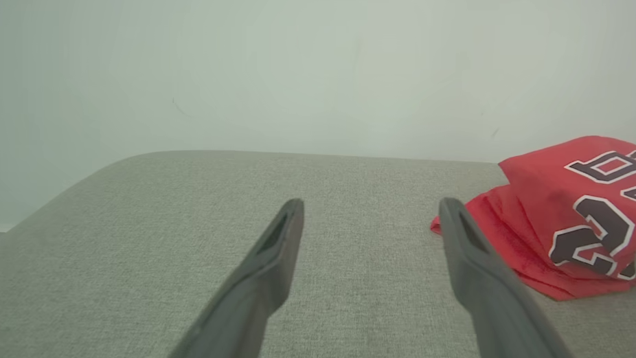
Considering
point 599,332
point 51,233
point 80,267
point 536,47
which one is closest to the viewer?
point 599,332

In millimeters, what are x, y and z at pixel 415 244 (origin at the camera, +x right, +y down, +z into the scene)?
(85, 57, 276)

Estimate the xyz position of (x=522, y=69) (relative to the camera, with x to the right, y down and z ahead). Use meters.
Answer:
(0.360, -0.196, 0.542)

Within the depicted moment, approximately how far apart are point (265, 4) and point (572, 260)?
553 millimetres

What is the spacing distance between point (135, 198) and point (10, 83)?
1.611ft

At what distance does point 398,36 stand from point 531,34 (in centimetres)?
22.8

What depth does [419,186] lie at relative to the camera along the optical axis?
1.223ft

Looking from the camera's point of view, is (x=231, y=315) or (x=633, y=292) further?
(x=633, y=292)

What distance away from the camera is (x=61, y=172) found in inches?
28.45

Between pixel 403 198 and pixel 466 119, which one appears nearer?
pixel 403 198

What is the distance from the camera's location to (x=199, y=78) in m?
0.62

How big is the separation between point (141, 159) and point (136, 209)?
0.493 ft

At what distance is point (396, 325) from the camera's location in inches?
8.32

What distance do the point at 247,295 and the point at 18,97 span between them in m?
0.81

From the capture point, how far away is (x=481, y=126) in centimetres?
59.0

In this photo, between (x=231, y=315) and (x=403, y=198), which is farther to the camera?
(x=403, y=198)

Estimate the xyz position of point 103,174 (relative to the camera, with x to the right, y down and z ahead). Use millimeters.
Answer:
(-265, -4, 446)

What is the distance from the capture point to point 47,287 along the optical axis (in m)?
0.26

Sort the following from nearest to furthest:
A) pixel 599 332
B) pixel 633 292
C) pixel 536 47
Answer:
1. pixel 599 332
2. pixel 633 292
3. pixel 536 47

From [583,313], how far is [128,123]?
73.7cm

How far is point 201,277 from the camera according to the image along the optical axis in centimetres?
26.0

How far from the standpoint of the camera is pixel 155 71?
61.9 centimetres

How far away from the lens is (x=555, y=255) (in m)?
0.22
